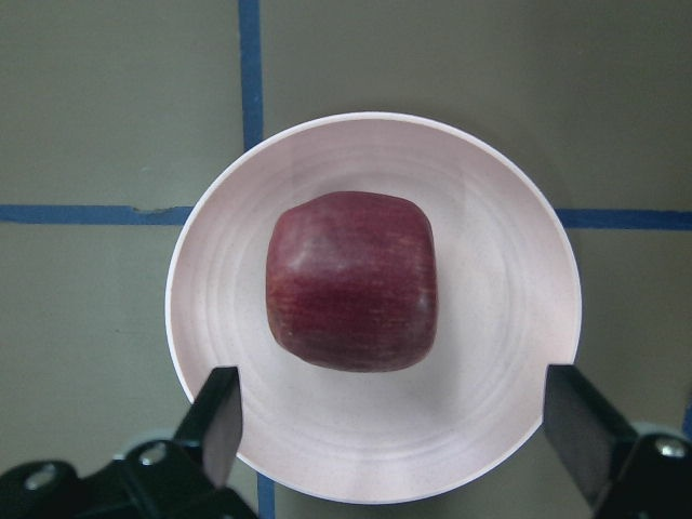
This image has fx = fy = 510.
what depth is the spot at pixel x=475, y=121 at
(A) 76 mm
(B) 245 mm
(C) 439 mm
(D) 137 mm
=> B
At what distance from the camera does the spot at pixel x=128, y=117 appear?
(A) 248 mm
(B) 459 mm
(C) 850 mm
=> A
Depth to the spot at pixel x=488, y=422, please.
(A) 57 mm
(B) 266 mm
(C) 123 mm
=> B
